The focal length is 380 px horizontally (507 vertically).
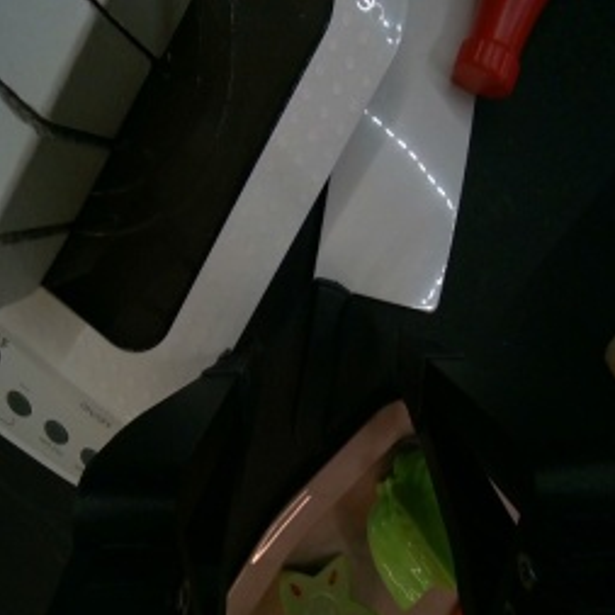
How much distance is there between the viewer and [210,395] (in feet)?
0.33

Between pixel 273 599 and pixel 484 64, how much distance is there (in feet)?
0.62

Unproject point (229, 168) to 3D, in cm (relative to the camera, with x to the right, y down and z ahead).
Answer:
(-2.9, -3.9, 14.5)

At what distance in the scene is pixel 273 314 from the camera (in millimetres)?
162

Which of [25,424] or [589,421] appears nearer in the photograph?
[25,424]

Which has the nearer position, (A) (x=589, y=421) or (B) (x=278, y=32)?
(B) (x=278, y=32)

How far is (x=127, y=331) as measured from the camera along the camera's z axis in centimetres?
15.2

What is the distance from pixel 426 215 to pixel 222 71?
0.09 m

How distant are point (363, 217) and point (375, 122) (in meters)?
0.03

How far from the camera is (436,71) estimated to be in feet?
0.48

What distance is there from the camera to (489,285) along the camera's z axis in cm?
16.3

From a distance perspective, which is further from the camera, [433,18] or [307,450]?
[307,450]

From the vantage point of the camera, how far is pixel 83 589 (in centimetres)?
6.6

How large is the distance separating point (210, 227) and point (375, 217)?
0.07 meters

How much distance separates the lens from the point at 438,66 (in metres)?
0.15

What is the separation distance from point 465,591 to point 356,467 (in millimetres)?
67

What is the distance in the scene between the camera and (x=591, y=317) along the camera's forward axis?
6.56 inches

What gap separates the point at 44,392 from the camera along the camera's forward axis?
140mm

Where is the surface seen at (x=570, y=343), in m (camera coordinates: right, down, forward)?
(0.117, 0.012, 0.168)

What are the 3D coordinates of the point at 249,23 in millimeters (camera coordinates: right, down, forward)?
(-21, -77, 137)

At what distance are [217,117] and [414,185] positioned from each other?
79mm
